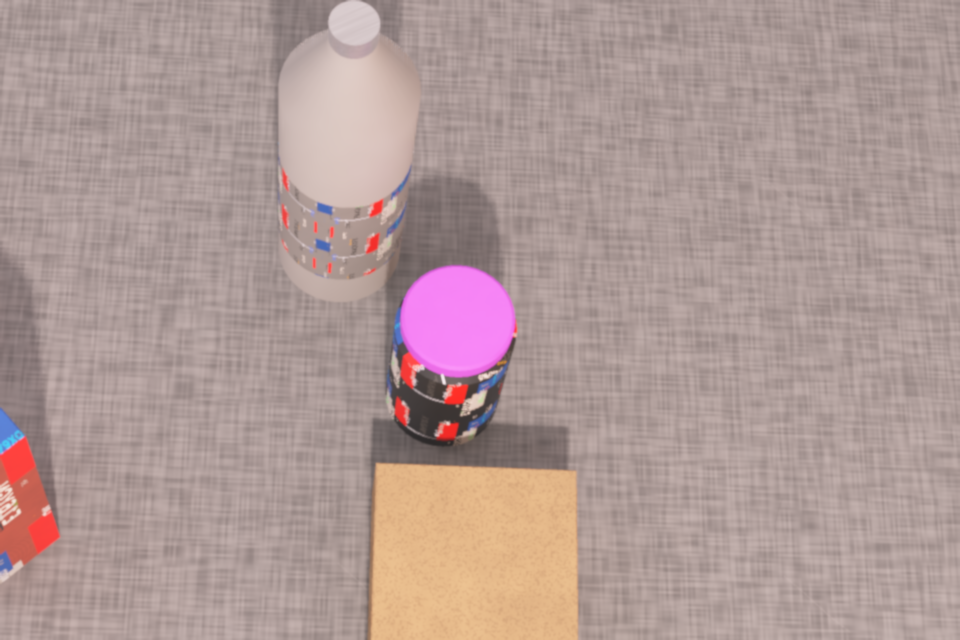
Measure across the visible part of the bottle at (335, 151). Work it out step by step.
Physical size ≈ 8.6 cm
Edge pixels: (278, 151), (412, 151)
Apparent size = 412 - 278 = 134 px
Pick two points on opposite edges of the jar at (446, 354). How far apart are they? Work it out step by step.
Physical size ≈ 7.6 cm
Edge pixels: (392, 341), (507, 370)
Apparent size = √((507 - 392)² + (370 - 341)²) = 119 px
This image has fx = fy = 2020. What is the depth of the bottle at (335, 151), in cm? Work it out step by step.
Distance = focal length × physical size / apparent size = 2020 × 8.6 / 134 = 129.6 cm
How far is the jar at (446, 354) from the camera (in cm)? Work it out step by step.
Distance = focal length × physical size / apparent size = 2020 × 7.6 / 119 = 129.0 cm
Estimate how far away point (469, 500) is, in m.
1.331
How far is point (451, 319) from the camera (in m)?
1.291
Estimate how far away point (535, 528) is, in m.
1.328
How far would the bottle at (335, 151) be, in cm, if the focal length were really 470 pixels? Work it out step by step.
Distance = focal length × physical size / apparent size = 470 × 8.6 / 134 = 30.2 cm
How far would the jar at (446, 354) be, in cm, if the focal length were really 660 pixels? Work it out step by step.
Distance = focal length × physical size / apparent size = 660 × 7.6 / 119 = 42.2 cm
